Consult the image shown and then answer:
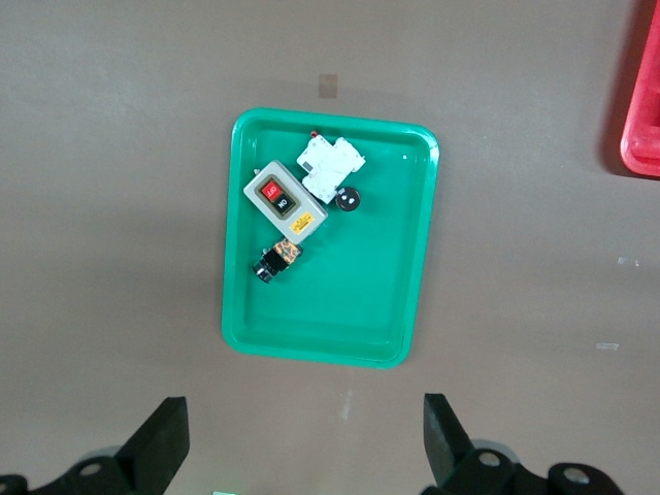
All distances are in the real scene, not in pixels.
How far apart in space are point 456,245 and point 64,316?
0.58 m

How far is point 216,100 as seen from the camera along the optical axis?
0.52m

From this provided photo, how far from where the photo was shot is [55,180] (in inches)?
21.63

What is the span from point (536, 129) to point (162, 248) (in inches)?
20.92

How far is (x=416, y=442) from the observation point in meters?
0.62

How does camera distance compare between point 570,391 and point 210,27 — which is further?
point 570,391

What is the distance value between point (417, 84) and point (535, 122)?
0.16 meters

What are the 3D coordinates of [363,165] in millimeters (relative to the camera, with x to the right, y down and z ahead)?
(40, -115, 530)

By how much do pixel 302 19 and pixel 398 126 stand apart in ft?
0.59

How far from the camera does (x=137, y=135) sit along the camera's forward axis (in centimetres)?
53.3

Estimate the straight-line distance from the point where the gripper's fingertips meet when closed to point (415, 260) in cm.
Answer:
38.4

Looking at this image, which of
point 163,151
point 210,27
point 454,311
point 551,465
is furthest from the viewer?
point 551,465

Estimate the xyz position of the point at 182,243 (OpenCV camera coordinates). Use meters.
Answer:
(-0.213, -0.011, 0.562)

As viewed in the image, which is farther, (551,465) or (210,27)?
(551,465)

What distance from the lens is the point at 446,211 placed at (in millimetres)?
542

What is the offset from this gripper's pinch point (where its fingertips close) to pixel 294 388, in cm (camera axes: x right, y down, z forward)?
(-4.8, 14.4, 43.9)

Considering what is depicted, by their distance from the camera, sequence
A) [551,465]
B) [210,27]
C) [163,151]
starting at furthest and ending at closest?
[551,465]
[163,151]
[210,27]

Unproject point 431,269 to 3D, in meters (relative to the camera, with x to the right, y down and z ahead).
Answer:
(0.137, 0.025, 0.559)

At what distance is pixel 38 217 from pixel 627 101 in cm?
80.7

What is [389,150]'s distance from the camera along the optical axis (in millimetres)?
525

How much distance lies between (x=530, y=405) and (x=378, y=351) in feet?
0.82

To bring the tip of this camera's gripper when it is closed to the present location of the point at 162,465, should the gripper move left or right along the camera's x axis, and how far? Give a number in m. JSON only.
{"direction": "left", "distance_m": 0.045}

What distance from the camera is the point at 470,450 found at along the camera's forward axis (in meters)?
0.11

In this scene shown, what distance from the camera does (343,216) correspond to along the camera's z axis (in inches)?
21.47

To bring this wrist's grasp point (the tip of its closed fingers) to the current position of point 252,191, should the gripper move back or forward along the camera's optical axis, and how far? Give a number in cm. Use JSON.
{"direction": "forward", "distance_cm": 32.7}

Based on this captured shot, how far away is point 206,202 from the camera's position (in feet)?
1.80

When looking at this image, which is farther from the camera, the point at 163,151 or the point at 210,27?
the point at 163,151
